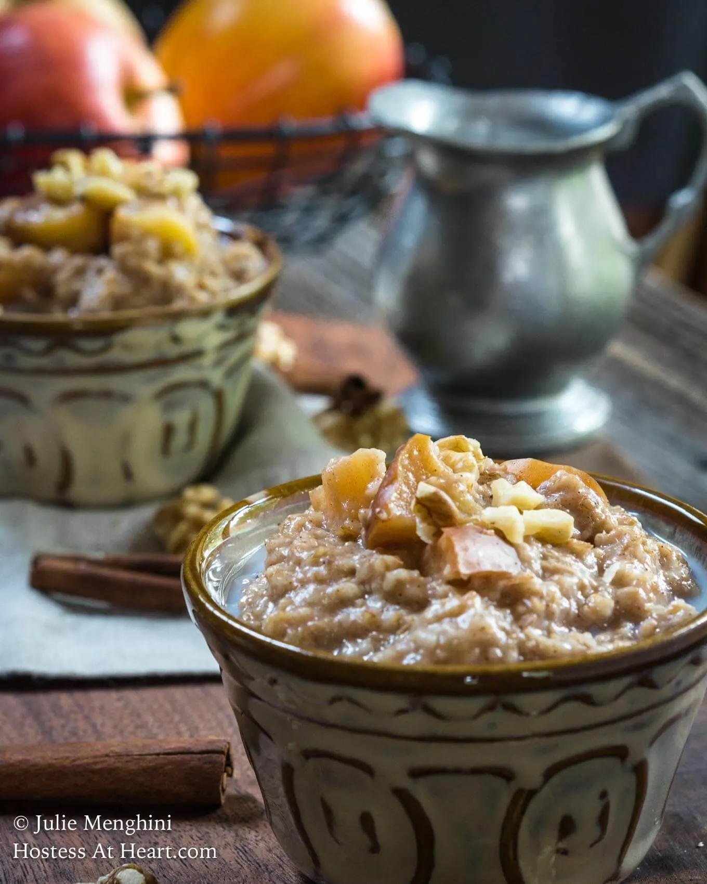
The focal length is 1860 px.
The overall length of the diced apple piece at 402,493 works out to 0.9 inches.
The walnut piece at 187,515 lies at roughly 20.3 inches from the camera.
